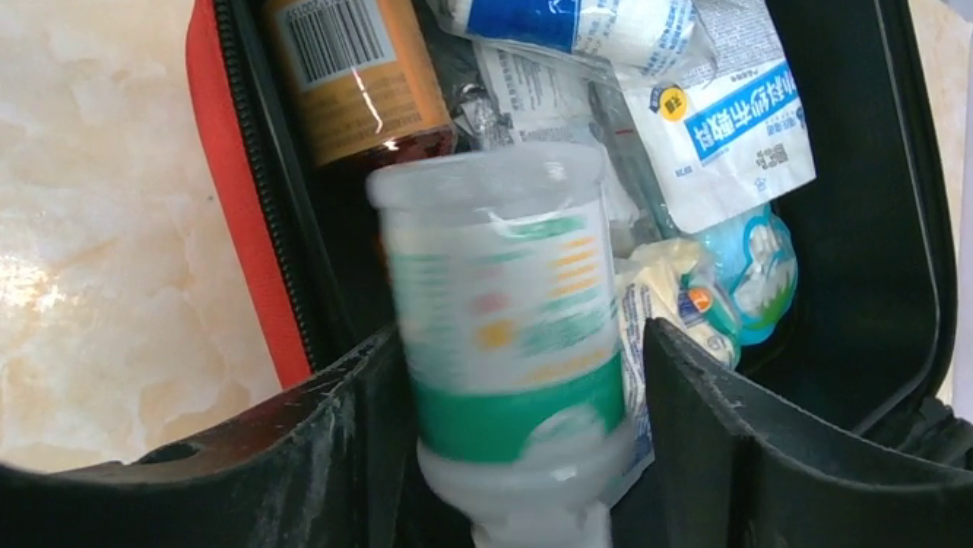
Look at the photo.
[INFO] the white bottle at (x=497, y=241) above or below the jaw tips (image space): above
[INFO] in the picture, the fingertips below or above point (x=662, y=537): above
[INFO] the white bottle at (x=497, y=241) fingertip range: 5 cm
